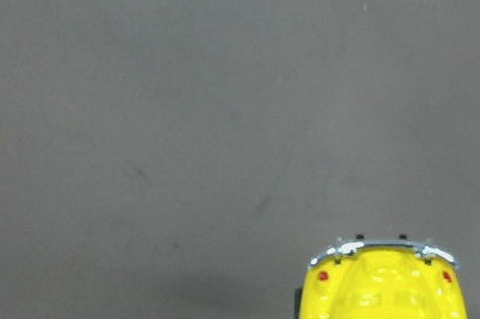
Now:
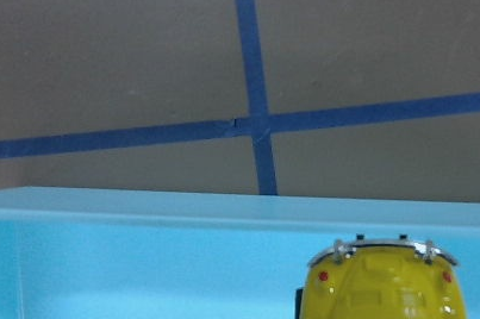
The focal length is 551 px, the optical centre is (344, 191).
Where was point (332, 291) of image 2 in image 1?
moved
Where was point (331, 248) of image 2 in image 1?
moved
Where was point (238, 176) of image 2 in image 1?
out of view
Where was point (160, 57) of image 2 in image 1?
out of view
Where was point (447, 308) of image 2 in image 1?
moved
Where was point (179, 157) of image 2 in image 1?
out of view
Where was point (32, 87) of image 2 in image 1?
out of view
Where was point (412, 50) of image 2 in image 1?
out of view
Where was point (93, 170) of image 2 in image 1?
out of view
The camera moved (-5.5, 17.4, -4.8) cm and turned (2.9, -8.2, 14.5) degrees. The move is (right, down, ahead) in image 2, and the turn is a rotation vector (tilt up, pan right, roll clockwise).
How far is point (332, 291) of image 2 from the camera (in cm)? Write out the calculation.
In image 1: it moved, so can't triangulate
Depth by eye ≈ 14.9 cm
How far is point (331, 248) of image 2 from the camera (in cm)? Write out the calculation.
In image 1: it moved, so can't triangulate
Depth by eye ≈ 16.2 cm
